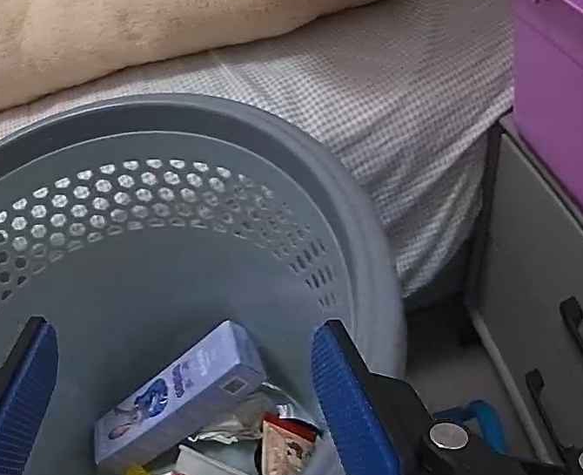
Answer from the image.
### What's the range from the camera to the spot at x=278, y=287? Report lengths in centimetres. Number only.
31.1

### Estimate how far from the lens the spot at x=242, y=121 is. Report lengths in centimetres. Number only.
23.9

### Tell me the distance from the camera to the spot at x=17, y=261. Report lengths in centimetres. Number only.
29.8

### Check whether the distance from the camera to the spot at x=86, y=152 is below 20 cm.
no

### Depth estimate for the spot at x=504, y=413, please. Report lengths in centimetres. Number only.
65.8

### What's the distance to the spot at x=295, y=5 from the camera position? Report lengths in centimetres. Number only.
47.5

